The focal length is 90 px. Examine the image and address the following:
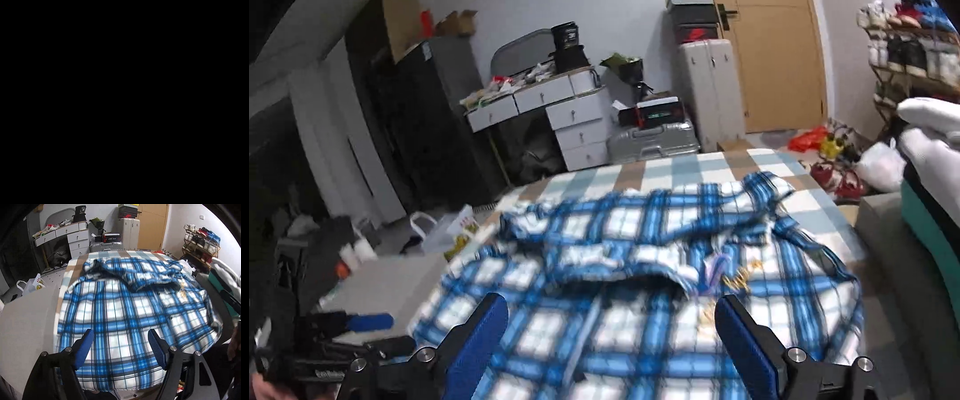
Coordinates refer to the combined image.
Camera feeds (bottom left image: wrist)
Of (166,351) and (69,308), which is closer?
(166,351)

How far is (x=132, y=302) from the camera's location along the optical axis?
0.25 metres

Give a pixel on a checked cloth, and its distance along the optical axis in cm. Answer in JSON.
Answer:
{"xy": [105, 254], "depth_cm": 44.1}

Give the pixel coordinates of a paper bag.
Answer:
[31, 285]

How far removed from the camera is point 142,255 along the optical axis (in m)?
0.47

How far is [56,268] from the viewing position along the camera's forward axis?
1.26 m

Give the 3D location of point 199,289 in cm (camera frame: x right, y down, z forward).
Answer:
(36.4, -7.7, 31.5)

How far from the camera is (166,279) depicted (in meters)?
0.27

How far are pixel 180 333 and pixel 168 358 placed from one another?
0.17m

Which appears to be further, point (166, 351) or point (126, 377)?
point (126, 377)

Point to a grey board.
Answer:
(30, 317)

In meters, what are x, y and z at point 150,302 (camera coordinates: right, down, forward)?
(0.084, -0.010, 0.254)

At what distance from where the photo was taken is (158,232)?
1.54 m

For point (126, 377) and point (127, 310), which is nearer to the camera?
point (126, 377)

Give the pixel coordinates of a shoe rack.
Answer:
(202, 243)

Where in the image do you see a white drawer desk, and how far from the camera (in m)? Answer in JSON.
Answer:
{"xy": [75, 239], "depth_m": 1.005}

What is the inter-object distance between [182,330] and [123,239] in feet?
4.83

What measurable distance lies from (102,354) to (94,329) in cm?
5.7

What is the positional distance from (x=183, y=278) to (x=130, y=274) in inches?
11.01

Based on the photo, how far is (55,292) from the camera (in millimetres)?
226

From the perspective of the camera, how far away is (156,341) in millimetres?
85

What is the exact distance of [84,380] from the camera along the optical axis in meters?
0.12
